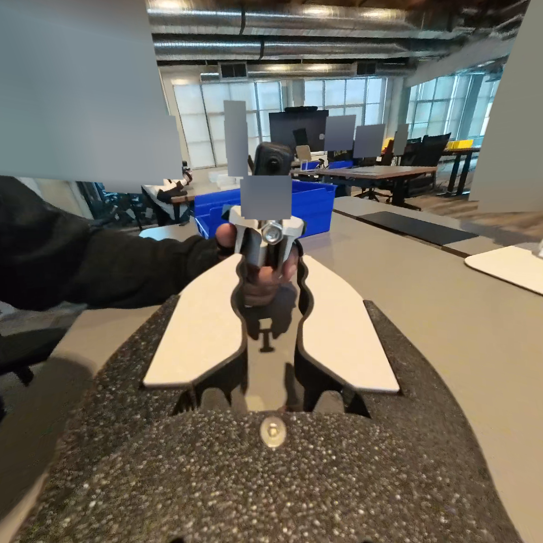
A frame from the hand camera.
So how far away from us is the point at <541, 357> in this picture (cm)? 19.6
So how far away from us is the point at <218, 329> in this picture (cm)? 7.7
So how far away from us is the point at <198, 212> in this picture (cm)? 58.7
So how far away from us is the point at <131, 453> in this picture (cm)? 4.5
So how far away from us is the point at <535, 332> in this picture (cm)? 21.9
